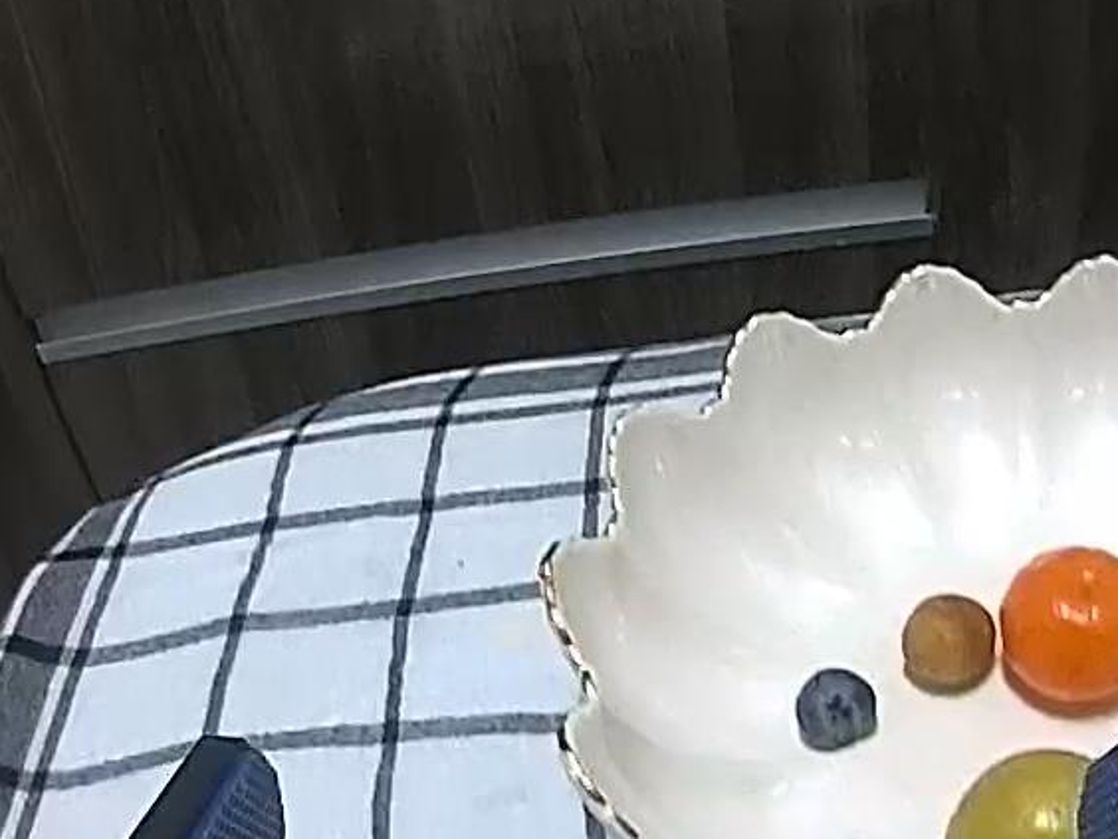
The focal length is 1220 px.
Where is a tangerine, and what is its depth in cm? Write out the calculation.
Location: (1075, 631)
Edges: (1078, 548), (1078, 717)
Span in pixels = 717 − 548 = 169 px
Actual span ≈ 4.7 cm
Distance from the camera = focal length × actual span / span in pixels = 1220 × 4.7 / 169 = 33.9 cm
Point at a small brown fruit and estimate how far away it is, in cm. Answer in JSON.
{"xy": [946, 641], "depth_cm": 33.2}
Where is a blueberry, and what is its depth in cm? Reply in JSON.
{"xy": [839, 707], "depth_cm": 32.4}
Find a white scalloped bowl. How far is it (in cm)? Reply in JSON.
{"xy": [1091, 433], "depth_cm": 39.5}
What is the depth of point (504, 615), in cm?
38.9
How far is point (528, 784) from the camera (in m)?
0.336
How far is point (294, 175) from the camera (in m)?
0.690
